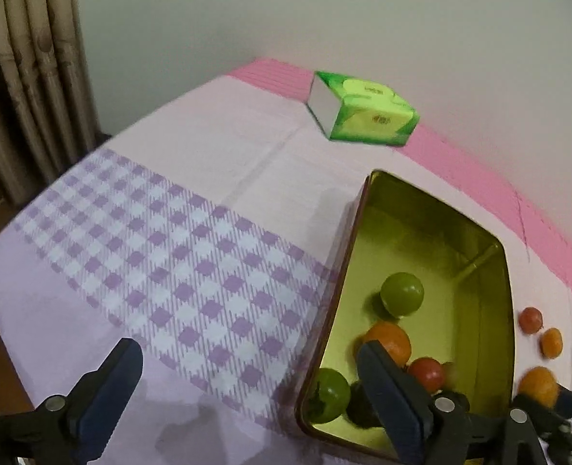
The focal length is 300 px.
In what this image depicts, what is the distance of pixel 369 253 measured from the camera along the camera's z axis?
0.881 feet

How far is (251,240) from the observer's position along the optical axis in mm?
248

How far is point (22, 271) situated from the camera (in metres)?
0.176

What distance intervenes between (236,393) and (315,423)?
5.8 centimetres

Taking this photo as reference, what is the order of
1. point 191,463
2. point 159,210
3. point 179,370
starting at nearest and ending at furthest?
point 191,463 < point 179,370 < point 159,210

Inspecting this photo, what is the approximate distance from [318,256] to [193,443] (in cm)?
17.7

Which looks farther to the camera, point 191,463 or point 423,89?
point 423,89

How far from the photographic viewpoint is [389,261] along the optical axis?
269mm

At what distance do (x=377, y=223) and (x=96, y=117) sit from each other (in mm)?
1078

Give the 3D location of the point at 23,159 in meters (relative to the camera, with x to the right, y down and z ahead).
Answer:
(-0.854, -0.273, 0.674)

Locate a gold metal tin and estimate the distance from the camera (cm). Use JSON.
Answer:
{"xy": [484, 241], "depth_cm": 27.5}

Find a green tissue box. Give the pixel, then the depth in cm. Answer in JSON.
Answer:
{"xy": [365, 108], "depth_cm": 34.1}

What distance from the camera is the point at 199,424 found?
0.153 meters

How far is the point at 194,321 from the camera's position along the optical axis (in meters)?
0.196

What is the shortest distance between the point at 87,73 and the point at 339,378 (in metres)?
1.108

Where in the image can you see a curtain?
(16, 54)

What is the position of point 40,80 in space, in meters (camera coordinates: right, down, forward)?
(-0.726, -0.503, 0.588)

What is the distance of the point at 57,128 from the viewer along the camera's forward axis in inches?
29.23

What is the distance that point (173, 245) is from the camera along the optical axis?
8.99 inches

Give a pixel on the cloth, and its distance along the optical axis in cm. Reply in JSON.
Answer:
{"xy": [174, 245], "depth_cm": 22.9}

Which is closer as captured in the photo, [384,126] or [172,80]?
[384,126]
